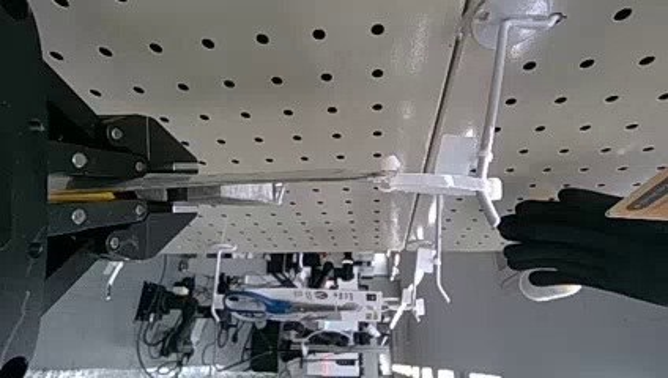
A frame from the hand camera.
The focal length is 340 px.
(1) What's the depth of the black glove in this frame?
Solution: I'd estimate 0.260 m.
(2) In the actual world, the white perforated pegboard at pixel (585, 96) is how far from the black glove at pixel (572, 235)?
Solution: That's roughly 0.113 m.
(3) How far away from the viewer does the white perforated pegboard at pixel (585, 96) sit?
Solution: About 0.202 m.
